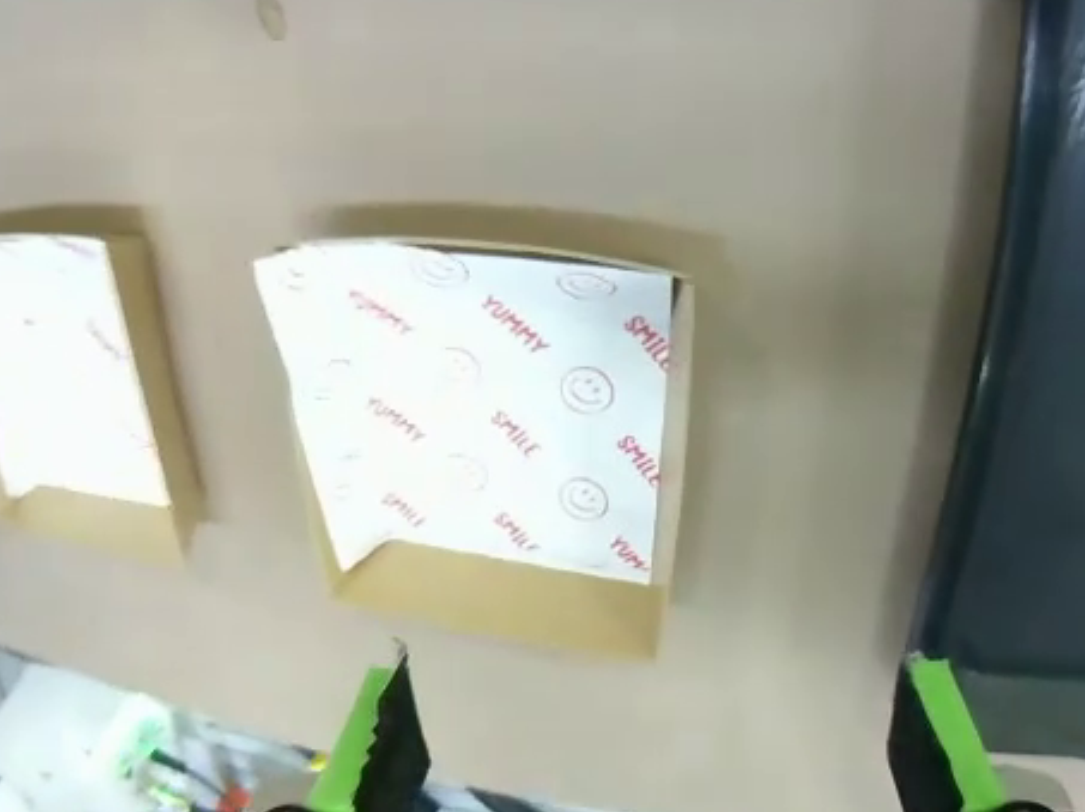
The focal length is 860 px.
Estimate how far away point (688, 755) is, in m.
0.363
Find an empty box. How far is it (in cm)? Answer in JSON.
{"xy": [501, 427], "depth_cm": 29.7}
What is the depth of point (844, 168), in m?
0.234
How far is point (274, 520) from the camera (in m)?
0.342
